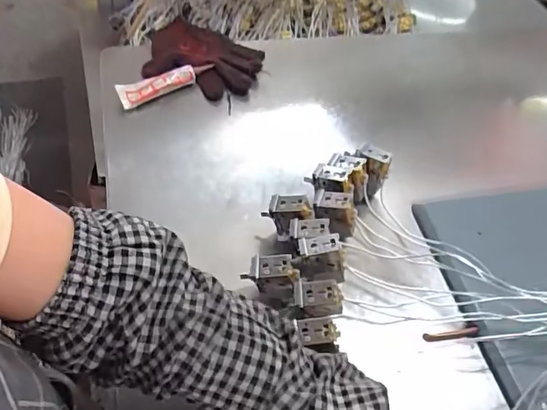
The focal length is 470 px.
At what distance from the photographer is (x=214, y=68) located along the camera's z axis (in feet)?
2.19

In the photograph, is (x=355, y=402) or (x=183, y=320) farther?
(x=355, y=402)

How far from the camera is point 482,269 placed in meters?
0.49

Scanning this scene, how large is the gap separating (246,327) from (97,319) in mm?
100

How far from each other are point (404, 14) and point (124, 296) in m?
1.25

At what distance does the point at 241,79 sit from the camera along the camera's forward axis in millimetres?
672

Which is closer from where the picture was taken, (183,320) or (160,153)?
(183,320)

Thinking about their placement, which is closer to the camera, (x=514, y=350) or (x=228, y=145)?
(x=514, y=350)

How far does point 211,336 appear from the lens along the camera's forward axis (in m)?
0.30

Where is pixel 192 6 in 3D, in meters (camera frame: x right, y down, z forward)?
(-0.186, -0.455, 1.062)

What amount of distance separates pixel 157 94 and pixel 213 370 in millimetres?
428

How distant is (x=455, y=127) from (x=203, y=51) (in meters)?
0.41

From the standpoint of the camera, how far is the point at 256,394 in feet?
1.01

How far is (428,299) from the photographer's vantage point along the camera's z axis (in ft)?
1.60

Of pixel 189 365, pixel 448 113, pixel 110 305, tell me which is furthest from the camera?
pixel 448 113

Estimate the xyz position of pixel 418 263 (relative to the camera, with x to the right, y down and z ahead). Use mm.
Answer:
(150, 61, 514)

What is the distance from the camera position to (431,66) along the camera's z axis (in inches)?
30.87

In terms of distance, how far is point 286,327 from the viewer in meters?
0.34

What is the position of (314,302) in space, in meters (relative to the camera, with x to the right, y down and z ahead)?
(0.036, 0.089, 0.439)

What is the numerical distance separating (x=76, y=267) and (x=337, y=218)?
0.32m

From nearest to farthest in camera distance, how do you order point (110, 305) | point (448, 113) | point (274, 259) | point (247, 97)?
1. point (110, 305)
2. point (274, 259)
3. point (247, 97)
4. point (448, 113)

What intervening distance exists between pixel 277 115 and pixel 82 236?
17.36 inches

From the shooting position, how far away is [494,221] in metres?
0.70
